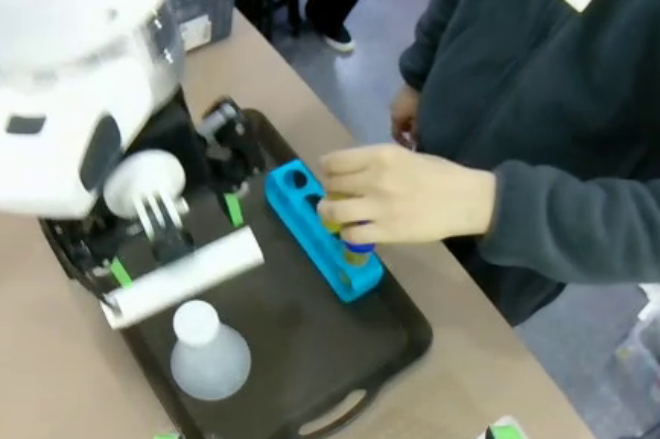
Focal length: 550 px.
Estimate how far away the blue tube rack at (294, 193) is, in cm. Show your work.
True size ≈ 17.4 cm
Edge pixels: (277, 168), (368, 290)
Size in pixels = √((368 − 277)² + (290 − 168)²) = 152 px
Depth = focal length × true size / size in pixels = 550 × 17.4 / 152 = 63.0 cm
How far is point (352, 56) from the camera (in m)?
2.03
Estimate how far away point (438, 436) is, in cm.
57.7
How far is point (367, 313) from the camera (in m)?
0.62
